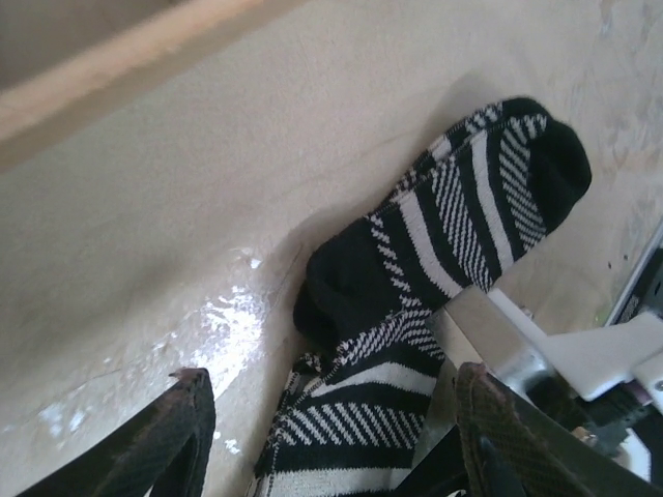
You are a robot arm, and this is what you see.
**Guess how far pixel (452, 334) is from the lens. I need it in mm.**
It's roughly 135 millimeters from the lens.

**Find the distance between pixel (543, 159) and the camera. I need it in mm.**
Around 192 millimeters.

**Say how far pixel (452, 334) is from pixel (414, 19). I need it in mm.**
They're about 134 millimeters apart.

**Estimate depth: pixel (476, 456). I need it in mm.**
Close to 82 millimeters.

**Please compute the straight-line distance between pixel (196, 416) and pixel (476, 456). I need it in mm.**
Roughly 58 millimeters in a straight line.

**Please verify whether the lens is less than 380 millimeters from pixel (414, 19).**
Yep.

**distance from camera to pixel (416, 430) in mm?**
That's 177 millimeters.

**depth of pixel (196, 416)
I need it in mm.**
Somewhere near 84 millimeters.

